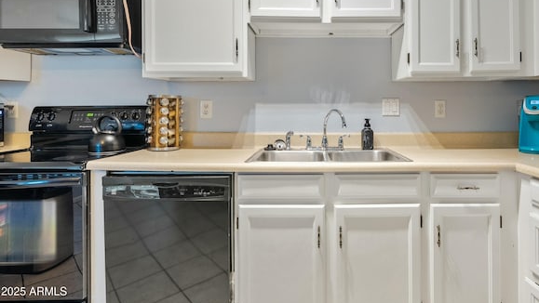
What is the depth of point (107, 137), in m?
1.660
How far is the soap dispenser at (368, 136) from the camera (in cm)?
186.5
